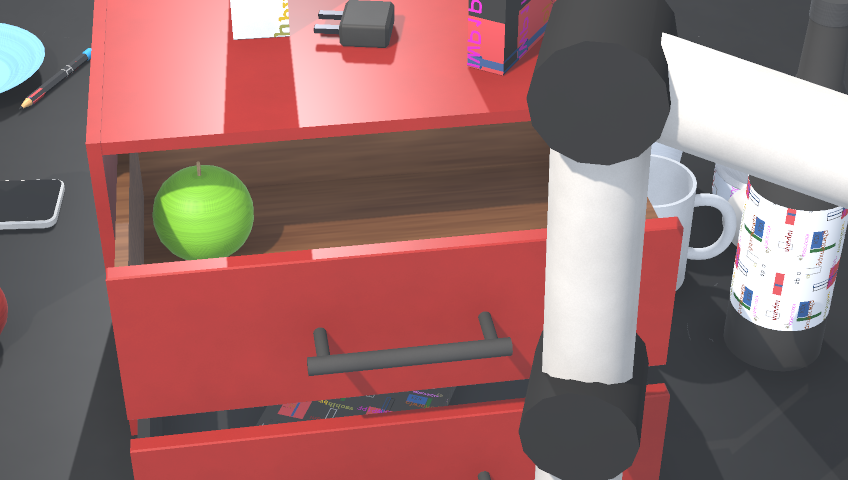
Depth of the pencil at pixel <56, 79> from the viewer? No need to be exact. 147 cm
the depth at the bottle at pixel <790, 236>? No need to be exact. 104 cm
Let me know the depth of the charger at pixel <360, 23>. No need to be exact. 101 cm
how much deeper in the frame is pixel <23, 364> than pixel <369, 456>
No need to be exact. 21 cm
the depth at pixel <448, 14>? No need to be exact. 106 cm
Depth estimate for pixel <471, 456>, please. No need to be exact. 92 cm
